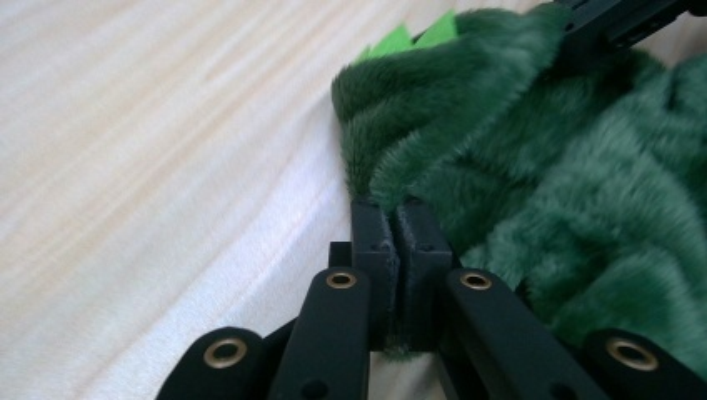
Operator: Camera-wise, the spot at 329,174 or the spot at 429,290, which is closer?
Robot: spot at 429,290
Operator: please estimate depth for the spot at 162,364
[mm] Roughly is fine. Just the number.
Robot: 104
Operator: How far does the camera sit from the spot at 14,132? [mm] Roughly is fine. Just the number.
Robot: 136
